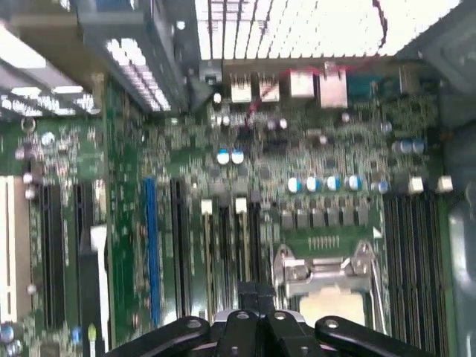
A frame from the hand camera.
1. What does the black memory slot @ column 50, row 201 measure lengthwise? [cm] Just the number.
8.8
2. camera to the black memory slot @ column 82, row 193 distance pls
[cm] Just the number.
18.6
